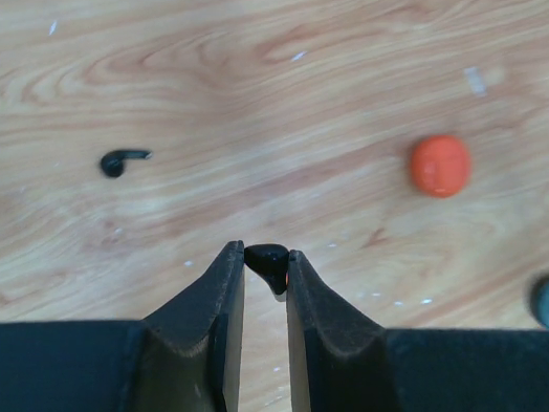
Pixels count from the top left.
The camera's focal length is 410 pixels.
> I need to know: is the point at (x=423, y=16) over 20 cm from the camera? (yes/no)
yes
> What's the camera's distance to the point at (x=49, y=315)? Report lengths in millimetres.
around 258 mm
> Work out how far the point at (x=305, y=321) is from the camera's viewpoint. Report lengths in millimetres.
around 83 mm
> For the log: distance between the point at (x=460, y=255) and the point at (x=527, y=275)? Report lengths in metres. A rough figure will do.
around 0.07 m
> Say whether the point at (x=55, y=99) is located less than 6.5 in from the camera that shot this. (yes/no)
no
